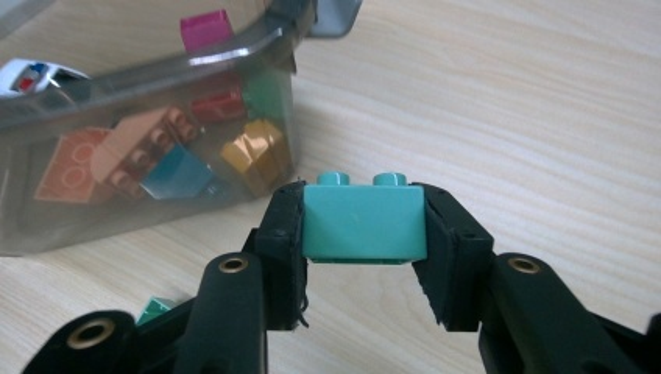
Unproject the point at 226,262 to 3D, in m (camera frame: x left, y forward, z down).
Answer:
(0.021, 0.070, 0.016)

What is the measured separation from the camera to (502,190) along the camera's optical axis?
20.7 cm

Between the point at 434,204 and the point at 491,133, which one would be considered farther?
the point at 491,133

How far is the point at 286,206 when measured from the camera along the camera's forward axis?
8.6cm

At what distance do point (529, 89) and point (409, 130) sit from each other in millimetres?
91

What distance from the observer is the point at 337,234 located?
8.8 cm

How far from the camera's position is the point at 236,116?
5.04 inches

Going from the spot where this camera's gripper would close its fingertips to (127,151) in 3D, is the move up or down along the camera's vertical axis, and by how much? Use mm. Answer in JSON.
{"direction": "up", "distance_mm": 19}

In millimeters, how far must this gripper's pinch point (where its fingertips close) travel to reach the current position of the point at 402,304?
98

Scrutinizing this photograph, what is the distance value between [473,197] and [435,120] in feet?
0.190

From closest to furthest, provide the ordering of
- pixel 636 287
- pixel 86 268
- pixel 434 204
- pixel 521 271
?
pixel 521 271 → pixel 434 204 → pixel 636 287 → pixel 86 268

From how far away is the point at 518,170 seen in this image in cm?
21.2

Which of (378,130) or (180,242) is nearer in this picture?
(180,242)

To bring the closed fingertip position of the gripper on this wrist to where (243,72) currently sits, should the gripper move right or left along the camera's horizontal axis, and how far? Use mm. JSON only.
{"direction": "left", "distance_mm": 32}

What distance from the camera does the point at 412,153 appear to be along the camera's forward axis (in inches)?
8.67

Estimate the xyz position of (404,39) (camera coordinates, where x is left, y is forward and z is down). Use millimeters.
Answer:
(-57, 258, -112)

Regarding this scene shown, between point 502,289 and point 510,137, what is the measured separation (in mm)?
186

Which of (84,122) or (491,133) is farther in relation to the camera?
(491,133)

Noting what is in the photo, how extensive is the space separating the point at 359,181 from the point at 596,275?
142 millimetres

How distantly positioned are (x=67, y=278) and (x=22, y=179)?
4.24 inches

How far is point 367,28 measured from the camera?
26.5 centimetres

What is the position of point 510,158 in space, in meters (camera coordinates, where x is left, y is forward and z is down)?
(-0.115, 0.215, -0.018)

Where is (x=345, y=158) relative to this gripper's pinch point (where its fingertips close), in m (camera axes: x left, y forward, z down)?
(-0.001, 0.109, -0.025)

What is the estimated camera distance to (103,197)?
0.500 ft

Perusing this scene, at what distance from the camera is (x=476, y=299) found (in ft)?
0.244

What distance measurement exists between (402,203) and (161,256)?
170 mm

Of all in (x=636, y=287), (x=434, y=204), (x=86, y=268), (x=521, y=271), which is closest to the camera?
(x=521, y=271)
